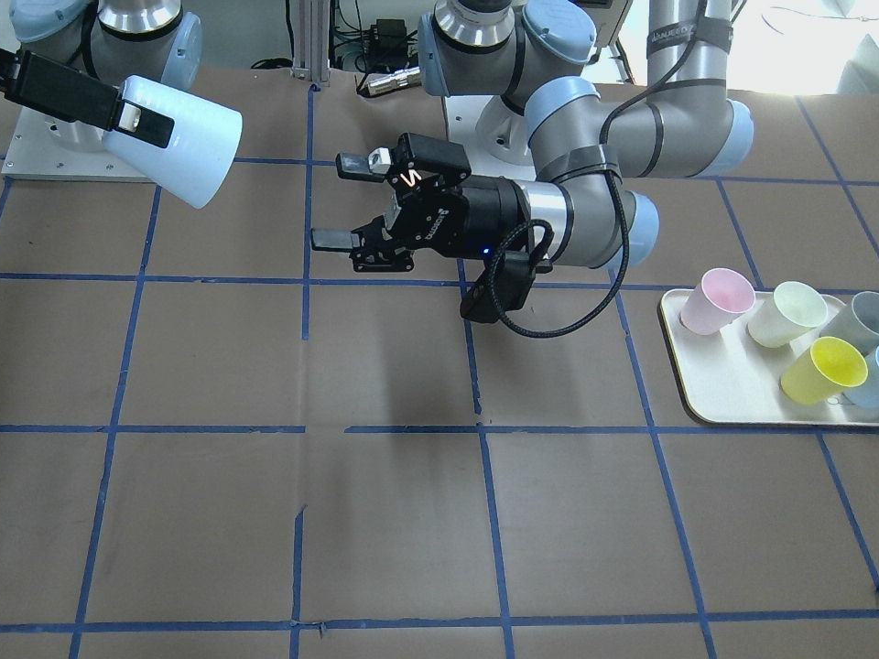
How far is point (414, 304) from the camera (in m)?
0.955
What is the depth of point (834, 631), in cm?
75.8
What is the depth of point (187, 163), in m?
0.475
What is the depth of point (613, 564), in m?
0.784
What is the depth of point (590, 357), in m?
0.932
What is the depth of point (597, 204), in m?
0.584
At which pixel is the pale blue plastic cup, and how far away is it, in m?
(202, 156), 0.477 m
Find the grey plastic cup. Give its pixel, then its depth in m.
(868, 320), 0.911 m
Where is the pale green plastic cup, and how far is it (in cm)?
(793, 308), 93.2 cm
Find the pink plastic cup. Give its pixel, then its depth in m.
(721, 295), 0.939 m
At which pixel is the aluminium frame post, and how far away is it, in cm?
(311, 18), 109.1 cm
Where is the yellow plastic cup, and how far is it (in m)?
(821, 374), 0.850 m
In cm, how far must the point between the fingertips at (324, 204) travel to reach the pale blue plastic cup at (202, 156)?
11.2
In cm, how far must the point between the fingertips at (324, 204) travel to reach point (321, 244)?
4.5
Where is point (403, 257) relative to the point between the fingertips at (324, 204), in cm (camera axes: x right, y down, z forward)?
7.2, 3.6, 7.2
